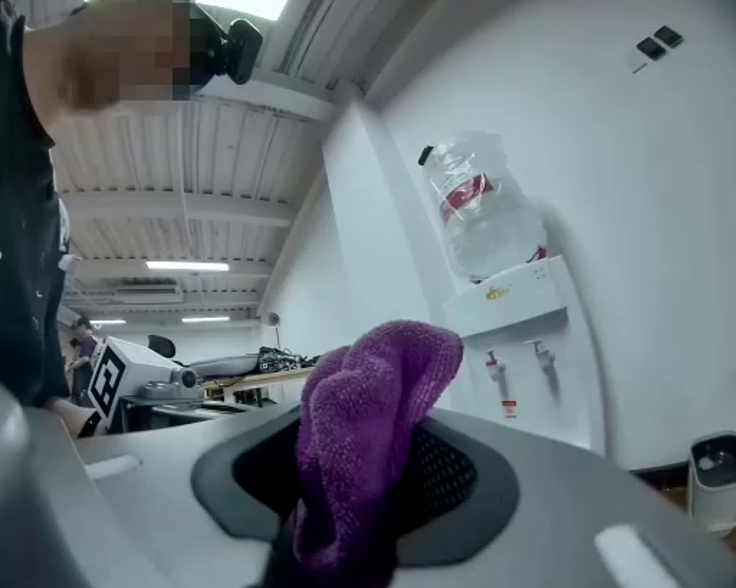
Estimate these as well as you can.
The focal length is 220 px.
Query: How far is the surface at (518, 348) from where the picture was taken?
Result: Around 37.8 cm
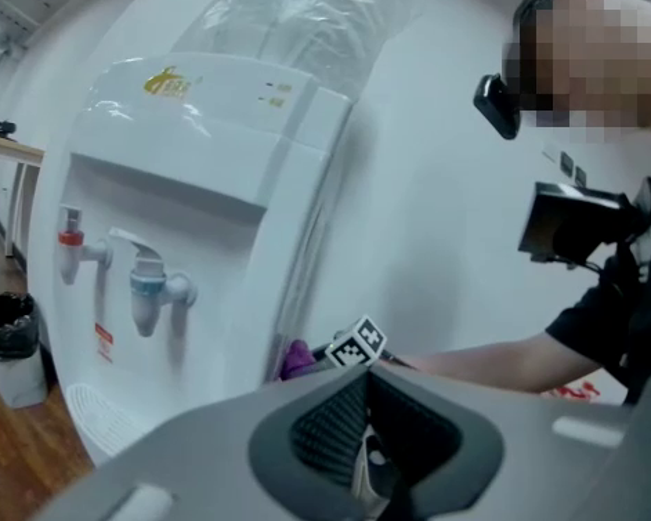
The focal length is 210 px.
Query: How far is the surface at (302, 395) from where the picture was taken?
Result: Around 7.4 cm
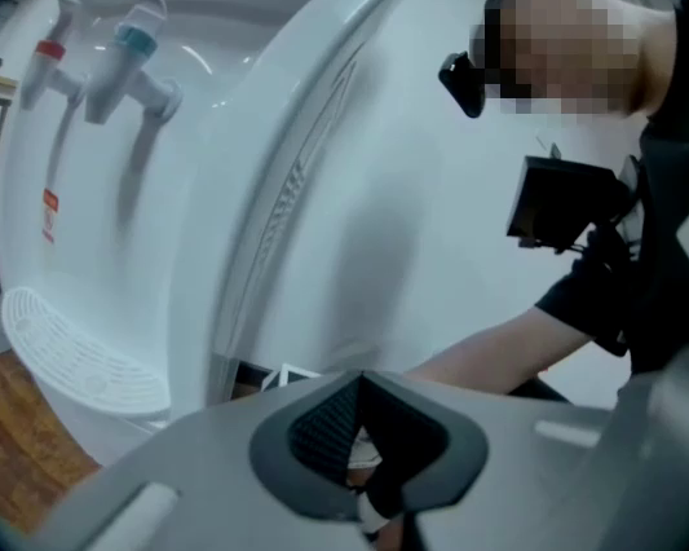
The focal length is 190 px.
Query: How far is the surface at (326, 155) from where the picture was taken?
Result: Around 45.5 cm
